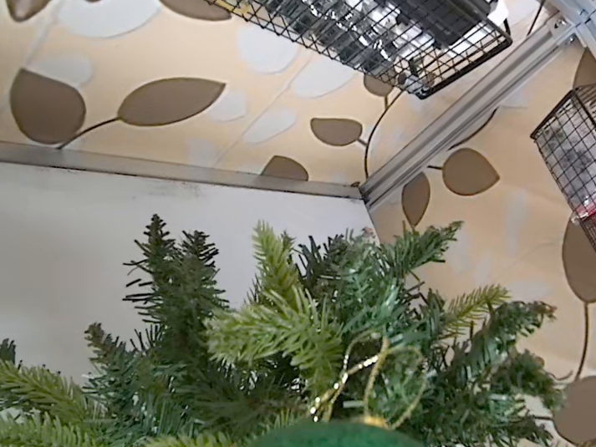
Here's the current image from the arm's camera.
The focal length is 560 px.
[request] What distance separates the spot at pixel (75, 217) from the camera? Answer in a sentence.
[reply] It's 57.8 cm away.
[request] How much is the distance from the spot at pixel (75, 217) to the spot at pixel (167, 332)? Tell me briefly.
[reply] Estimated: 34.4 cm.
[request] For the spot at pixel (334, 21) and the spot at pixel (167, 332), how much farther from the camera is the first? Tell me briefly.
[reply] 8.4 cm, approximately.
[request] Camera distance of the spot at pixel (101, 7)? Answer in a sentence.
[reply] The spot at pixel (101, 7) sits about 49.9 cm away.
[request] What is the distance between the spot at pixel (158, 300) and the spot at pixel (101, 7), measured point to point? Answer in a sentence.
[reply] It's about 30.4 cm.
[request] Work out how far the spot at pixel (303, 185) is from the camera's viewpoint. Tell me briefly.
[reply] Somewhere near 85.5 cm.
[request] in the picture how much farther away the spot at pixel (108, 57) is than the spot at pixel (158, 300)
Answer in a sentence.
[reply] The spot at pixel (108, 57) is farther by 24.6 cm.
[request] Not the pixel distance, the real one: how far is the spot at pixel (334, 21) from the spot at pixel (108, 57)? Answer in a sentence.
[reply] It's about 27.2 cm.
